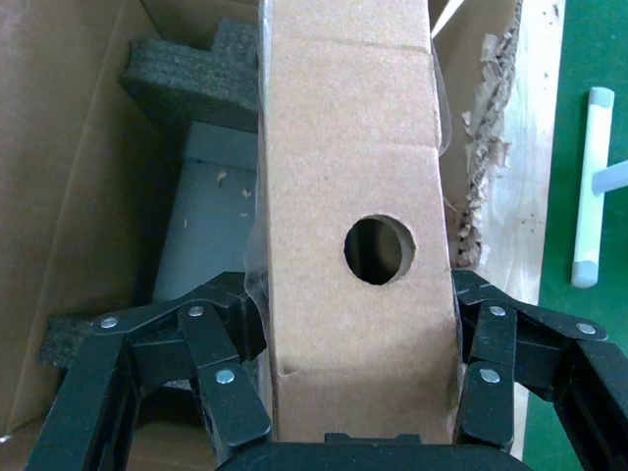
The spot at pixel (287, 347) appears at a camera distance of 10.6 centimeters.
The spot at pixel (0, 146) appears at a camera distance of 26.8 centimeters.
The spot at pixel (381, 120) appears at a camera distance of 11.7 centimeters.
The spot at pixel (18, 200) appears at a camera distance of 29.1 centimeters.
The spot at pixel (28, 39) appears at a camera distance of 27.2 centimeters.
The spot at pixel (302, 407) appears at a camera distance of 10.6 centimeters.
